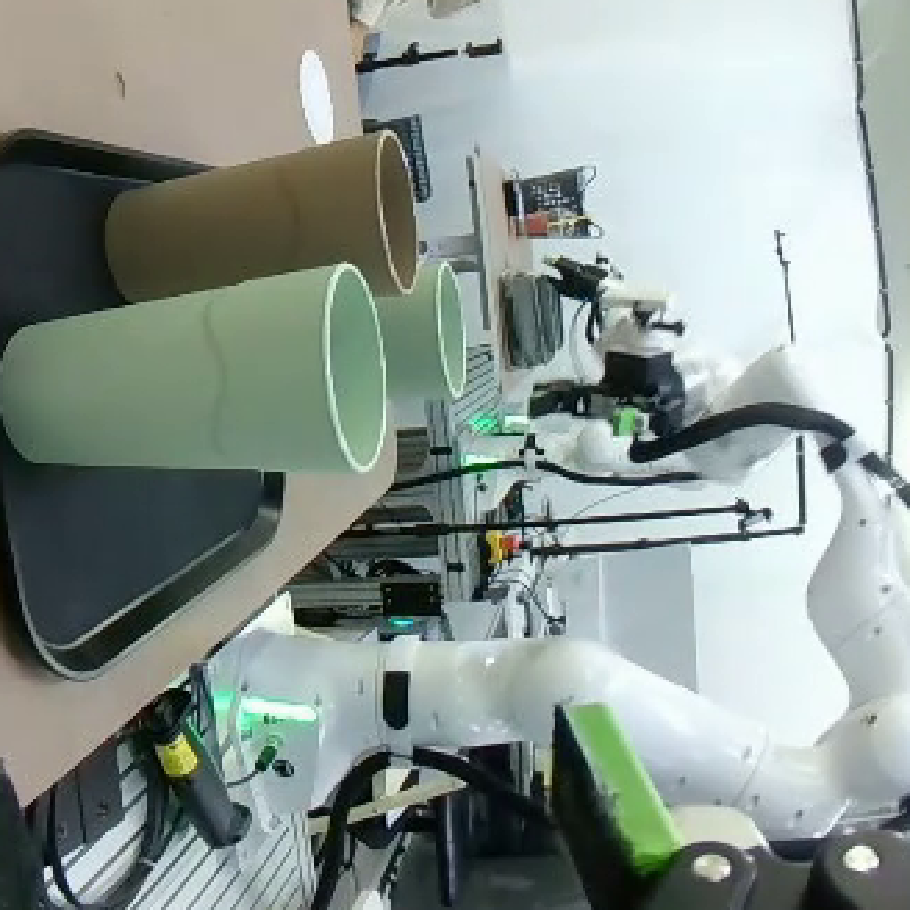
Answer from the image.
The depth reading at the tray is 0.509m.
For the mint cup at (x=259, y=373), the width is 0.071m.
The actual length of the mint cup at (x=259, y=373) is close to 0.172m.
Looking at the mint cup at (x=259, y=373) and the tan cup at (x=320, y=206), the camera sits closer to the mint cup.
